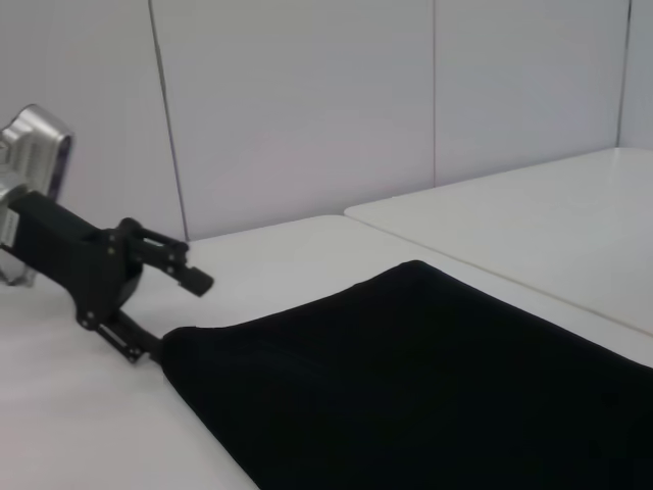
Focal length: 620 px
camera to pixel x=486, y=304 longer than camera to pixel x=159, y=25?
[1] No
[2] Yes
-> 1
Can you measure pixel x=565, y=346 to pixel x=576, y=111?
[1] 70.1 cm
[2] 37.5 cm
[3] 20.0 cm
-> 1
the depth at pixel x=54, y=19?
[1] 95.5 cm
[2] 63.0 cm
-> 2
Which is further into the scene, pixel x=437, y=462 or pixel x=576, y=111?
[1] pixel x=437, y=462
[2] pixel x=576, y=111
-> 2
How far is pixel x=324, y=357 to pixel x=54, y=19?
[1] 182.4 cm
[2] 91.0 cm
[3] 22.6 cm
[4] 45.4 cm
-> 4
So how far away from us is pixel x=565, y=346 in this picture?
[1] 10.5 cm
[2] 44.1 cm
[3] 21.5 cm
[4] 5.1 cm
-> 2
